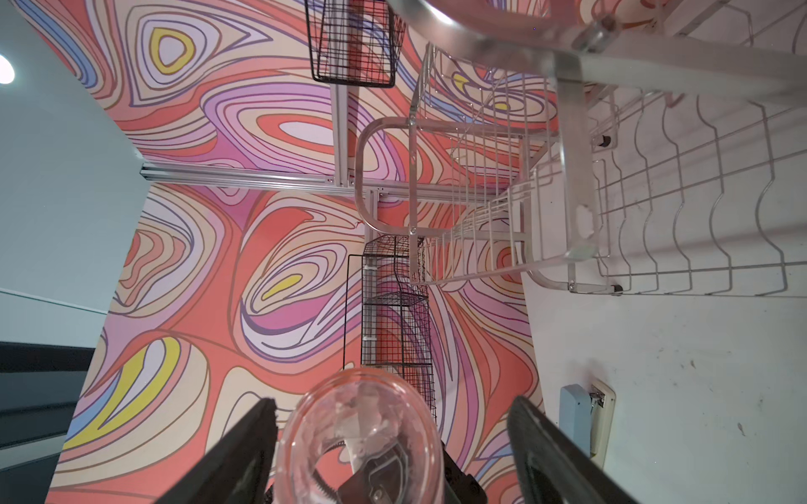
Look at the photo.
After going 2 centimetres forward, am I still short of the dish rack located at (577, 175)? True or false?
True

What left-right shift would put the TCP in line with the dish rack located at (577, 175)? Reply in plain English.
Laterally, the dish rack located at (577, 175) lies away from the gripper tips by 2.8 inches to the right.

